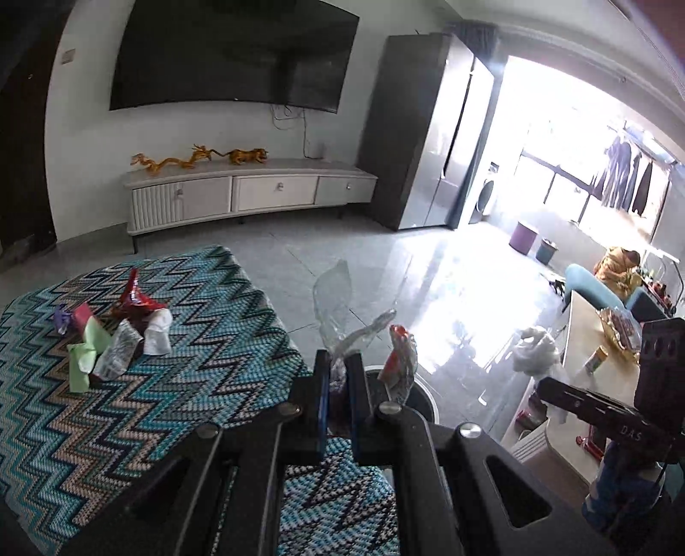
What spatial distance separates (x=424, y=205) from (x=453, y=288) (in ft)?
2.89

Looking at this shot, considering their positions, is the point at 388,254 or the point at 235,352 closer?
the point at 235,352

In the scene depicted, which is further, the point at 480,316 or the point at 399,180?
the point at 399,180

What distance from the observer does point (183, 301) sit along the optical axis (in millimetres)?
356

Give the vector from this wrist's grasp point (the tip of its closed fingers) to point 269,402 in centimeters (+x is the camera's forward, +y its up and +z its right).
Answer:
(13.8, -9.4, -7.8)

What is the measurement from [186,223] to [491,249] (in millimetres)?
2757

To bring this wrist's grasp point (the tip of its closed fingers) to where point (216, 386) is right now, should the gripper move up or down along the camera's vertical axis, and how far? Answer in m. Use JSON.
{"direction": "down", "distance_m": 0.079}

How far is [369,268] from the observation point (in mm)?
1520

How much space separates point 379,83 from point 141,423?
247.6cm

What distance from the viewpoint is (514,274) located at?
207.4 cm

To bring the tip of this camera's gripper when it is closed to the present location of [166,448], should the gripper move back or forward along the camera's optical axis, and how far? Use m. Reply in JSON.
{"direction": "forward", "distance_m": 0.057}

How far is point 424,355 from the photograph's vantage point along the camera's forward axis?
1.04 m

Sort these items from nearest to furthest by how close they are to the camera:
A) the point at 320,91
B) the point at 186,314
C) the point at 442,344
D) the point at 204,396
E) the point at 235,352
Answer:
the point at 204,396 → the point at 235,352 → the point at 186,314 → the point at 442,344 → the point at 320,91

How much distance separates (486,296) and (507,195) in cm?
265.7

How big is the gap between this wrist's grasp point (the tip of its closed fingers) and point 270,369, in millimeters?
203

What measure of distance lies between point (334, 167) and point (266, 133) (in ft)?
1.82

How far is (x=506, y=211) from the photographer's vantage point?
3.26 metres

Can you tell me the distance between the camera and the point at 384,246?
1811 mm

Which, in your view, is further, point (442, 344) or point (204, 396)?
point (442, 344)

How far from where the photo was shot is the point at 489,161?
7.643 feet

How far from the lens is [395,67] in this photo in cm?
153.7

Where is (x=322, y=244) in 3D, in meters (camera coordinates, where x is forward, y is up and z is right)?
(1.625, 0.269, -0.101)

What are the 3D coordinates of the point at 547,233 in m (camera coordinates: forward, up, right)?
(2.837, 0.785, 2.992)

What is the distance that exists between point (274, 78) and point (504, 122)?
248.3 cm

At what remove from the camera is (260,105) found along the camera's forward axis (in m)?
1.36

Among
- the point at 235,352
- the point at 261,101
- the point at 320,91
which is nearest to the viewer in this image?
the point at 235,352

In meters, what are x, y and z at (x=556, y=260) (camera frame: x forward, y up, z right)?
(2.790, 0.391, 3.119)
